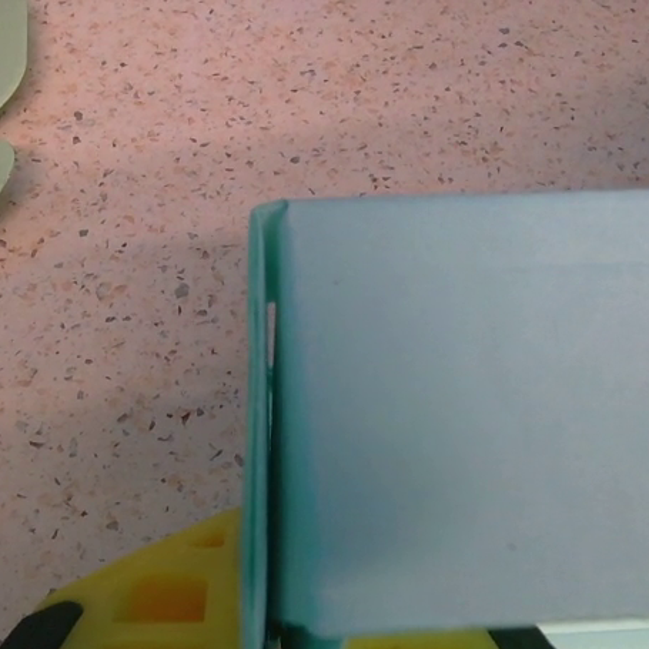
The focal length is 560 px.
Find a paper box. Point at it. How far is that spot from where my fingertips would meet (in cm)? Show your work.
Where the fingertips would meet: at (278, 545), depth ≈ 9.3 cm
Paper box: at (501, 414), depth ≈ 4.6 cm
Forward = object depth - fingertip depth = 4.6 - 9.3 = -4.7 cm
Right of the fingertips ≈ 1.8 cm
Down from the fingertips ≈ -2.8 cm
Distance = sqrt(forward^2 + right^2 + down^2) = sqrt((-4.7)^2 + 1.8^2 + (-2.8)^2) = 5.8 cm
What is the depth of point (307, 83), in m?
0.206
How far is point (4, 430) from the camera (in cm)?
14.7
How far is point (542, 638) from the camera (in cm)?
5.7
